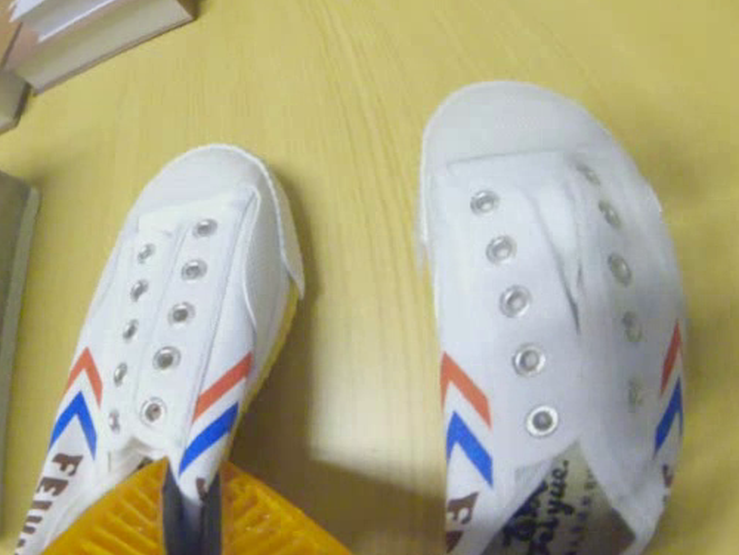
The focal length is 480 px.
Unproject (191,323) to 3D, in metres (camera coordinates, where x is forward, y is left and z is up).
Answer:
(0.143, 0.055, -0.017)

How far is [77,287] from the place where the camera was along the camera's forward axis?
0.235m

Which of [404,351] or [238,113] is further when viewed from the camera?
[238,113]

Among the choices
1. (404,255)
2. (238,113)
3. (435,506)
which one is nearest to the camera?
(435,506)

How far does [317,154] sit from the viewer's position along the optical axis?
22.6cm

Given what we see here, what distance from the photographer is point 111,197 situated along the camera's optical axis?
25.1cm

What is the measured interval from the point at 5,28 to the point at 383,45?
1.285 feet

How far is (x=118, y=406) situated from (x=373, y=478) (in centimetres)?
10.0

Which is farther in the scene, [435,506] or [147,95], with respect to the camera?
[147,95]

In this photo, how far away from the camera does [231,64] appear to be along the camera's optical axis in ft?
0.866

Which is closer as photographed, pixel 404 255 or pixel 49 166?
pixel 404 255

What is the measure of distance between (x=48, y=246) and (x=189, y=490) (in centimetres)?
22.4

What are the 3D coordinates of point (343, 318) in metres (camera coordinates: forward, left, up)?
(0.197, 0.010, -0.019)

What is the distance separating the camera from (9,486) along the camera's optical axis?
0.663ft

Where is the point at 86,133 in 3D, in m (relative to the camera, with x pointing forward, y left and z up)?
(0.277, 0.186, 0.117)

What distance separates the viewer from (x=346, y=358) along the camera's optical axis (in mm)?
191

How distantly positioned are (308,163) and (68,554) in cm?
20.4

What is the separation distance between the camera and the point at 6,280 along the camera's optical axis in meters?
0.238

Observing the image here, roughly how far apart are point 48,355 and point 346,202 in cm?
19.1

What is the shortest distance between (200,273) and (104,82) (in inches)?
9.99

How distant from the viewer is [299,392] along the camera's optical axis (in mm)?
190

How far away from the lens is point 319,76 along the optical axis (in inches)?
9.56

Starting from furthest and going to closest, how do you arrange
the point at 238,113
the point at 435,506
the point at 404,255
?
the point at 238,113 → the point at 404,255 → the point at 435,506
